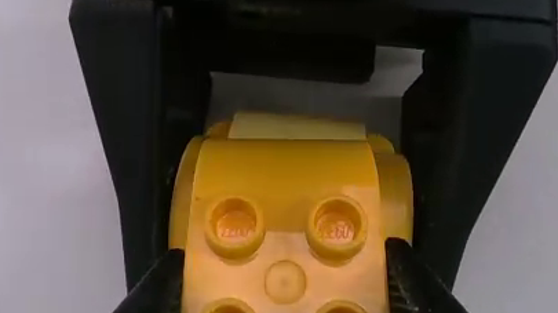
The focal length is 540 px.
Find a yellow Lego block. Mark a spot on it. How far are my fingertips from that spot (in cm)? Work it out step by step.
Where the fingertips would meet: pixel (281, 275), depth ~ 9.5 cm
Yellow Lego block: pixel (277, 225), depth ~ 8.9 cm
Ahead = object depth - fingertip depth = 8.9 - 9.5 = -0.6 cm
Right of the fingertips ~ -0.1 cm
Down from the fingertips ~ -1.0 cm
Straight-line distance = sqrt(ahead**2 + right**2 + down**2) = sqrt((-0.6)**2 + (-0.1)**2 + (-1.0)**2) = 1.2 cm
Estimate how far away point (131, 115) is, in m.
0.115
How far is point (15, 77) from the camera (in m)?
0.185
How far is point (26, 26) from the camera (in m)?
0.199
